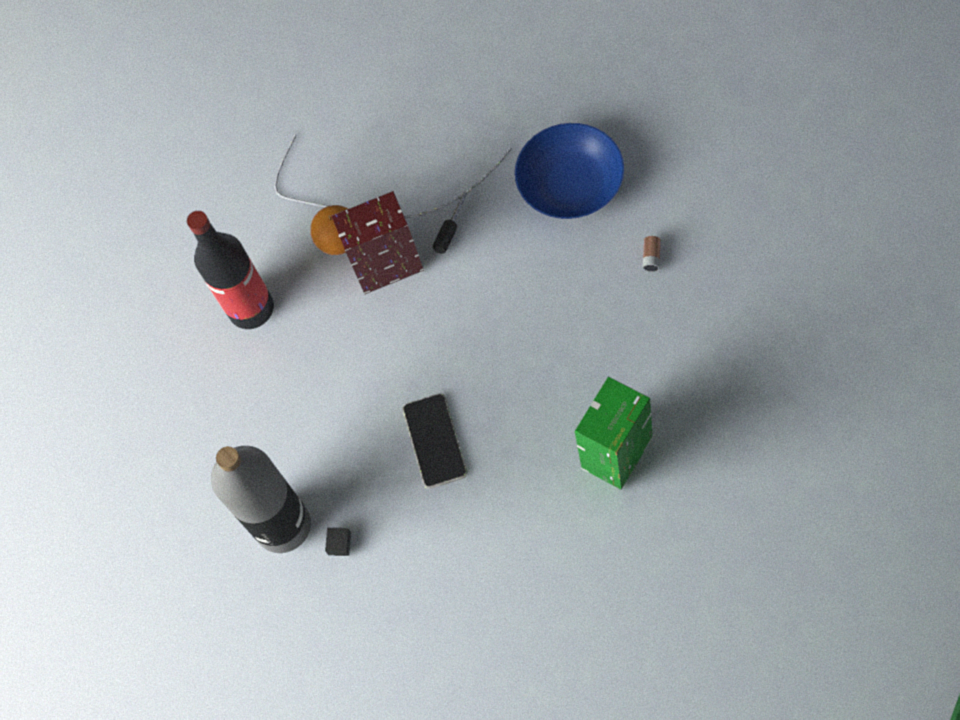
Prompt: How far off is the block @ 338,541 from whoever took this picture? Roughly is fine. Spell it out.
Response: two hundred thirty-two centimetres

Prompt: The box @ 614,432 — depth? Roughly is fine. Spell it out.
Response: two hundred eighteen centimetres

Prompt: Estimate, in the real 3D scene, the distance from the block @ 338,541 to the box @ 614,432. Roughly is fine. Spell it out.
Response: forty-five centimetres

Prompt: how far away is point 292,529 from the bowl @ 569,170
Roughly is fine. Spell it out.
Response: seventy-three centimetres

Prompt: What's the depth to the bowl @ 569,170? Roughly is fine. Spell it out.
Response: two hundred fifty-three centimetres

Prompt: i need the depth for point 589,208
Roughly is fine. Spell it out.
Response: two hundred forty-nine centimetres

Prompt: Tell me the distance between the camera and point 292,529. Roughly is fine. Spell it out.
Response: two hundred twenty-nine centimetres

Prompt: distance camera point 745,448
Roughly is fine. Spell it out.
Response: two hundred thirty-two centimetres

